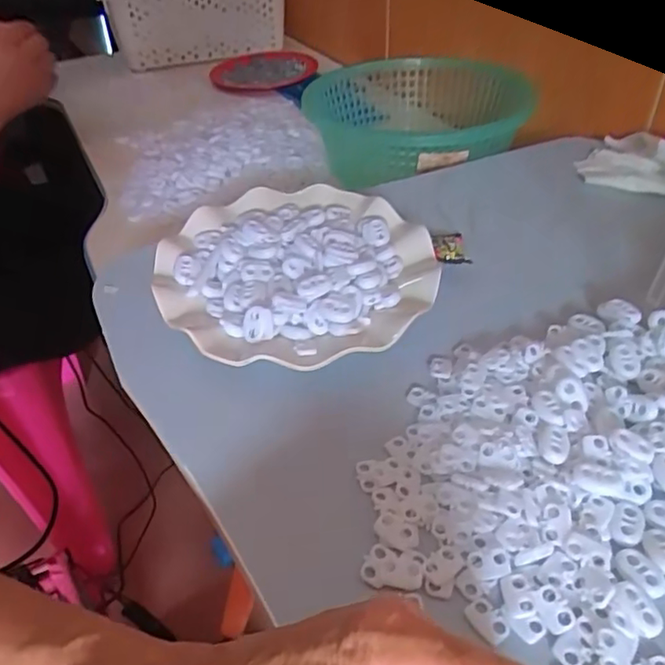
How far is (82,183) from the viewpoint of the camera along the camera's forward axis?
2.535 feet

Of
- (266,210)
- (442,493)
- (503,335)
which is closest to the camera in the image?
(442,493)

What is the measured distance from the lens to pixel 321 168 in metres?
0.670

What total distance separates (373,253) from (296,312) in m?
0.077

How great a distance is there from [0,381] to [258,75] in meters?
0.592

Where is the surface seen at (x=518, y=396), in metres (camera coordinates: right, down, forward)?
(0.101, 0.035, 0.330)

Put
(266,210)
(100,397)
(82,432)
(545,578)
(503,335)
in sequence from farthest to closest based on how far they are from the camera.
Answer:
(82,432) → (100,397) → (266,210) → (503,335) → (545,578)

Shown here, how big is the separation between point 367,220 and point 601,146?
0.266 meters

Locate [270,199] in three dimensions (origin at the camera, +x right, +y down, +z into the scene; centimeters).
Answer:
(-4.6, -9.9, 45.3)

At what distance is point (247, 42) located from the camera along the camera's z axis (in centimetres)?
94.4

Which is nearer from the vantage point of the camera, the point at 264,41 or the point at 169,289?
the point at 169,289

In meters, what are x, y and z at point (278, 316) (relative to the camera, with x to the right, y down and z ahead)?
(-0.032, -0.009, 0.358)

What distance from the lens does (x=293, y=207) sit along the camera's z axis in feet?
1.452

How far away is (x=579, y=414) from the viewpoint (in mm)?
317

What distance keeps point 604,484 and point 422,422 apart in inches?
3.67

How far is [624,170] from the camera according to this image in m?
0.523

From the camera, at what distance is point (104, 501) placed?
1117 millimetres

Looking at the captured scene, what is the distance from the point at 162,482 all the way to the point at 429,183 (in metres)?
0.790

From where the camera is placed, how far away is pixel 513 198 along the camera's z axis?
489mm

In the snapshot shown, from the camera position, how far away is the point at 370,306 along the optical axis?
14.77 inches

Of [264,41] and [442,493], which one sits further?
[264,41]

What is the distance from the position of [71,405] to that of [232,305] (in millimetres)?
822

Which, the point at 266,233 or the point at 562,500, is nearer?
the point at 562,500
